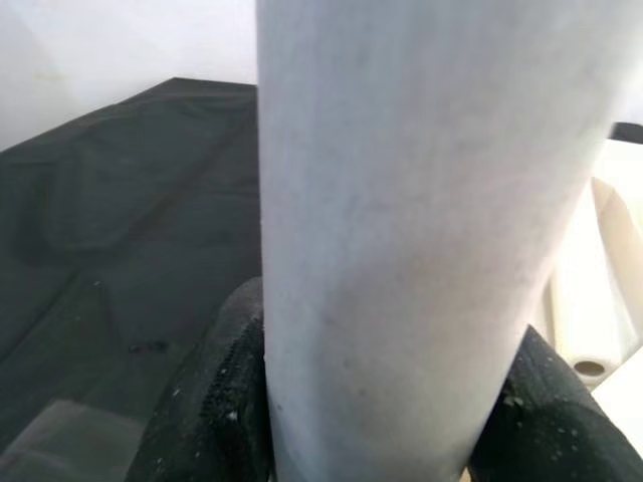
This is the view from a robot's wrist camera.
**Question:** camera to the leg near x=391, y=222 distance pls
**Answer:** Roughly 5.0 cm.

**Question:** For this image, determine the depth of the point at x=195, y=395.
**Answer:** The depth is 6.0 cm.

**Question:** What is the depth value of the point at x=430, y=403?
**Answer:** Approximately 5.5 cm.

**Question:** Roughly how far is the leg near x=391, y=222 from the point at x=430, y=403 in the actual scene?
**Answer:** Around 2.6 cm, point to point.

